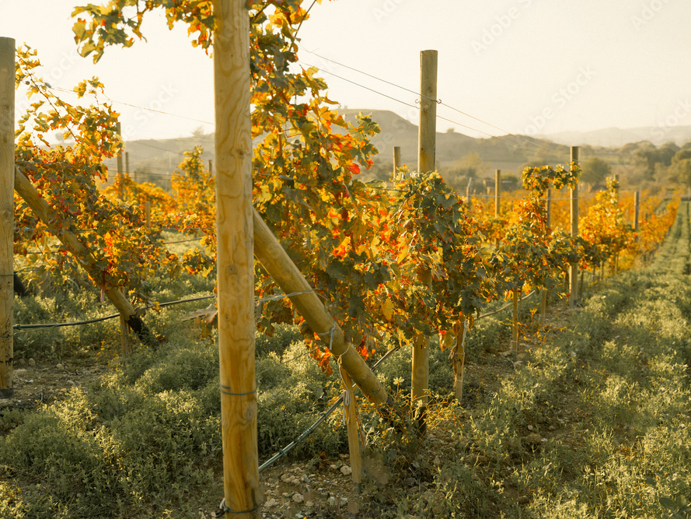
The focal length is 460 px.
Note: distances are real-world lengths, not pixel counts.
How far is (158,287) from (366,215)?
280 inches

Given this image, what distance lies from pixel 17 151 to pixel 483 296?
5258mm

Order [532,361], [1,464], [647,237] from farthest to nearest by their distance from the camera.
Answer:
[647,237] > [532,361] > [1,464]

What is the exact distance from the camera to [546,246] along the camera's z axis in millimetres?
7008

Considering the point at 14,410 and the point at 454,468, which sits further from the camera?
the point at 14,410

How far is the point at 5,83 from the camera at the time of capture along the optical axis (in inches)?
164

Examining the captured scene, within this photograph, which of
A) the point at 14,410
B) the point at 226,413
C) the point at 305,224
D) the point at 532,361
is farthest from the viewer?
the point at 532,361

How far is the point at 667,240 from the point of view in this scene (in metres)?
34.1

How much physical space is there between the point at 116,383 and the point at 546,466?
14.3 ft

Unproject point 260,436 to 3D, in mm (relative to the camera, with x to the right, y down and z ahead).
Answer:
(-742, 1549, 4027)

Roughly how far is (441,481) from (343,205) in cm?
216

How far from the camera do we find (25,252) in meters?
5.57

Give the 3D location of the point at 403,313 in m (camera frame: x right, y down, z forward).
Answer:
(0.46, 0.43, 3.70)

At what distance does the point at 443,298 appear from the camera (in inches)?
163

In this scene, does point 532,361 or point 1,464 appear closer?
point 1,464

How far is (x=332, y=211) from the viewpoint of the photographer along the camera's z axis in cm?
287

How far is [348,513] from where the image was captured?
3.17 metres

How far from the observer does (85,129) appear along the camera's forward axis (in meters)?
5.22

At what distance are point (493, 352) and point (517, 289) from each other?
53.7 inches

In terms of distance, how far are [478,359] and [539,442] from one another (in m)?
2.17

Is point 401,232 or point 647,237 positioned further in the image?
point 647,237

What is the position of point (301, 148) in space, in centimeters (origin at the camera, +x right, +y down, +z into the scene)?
(-25, -65, 269)

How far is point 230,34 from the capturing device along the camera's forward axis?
1.80m
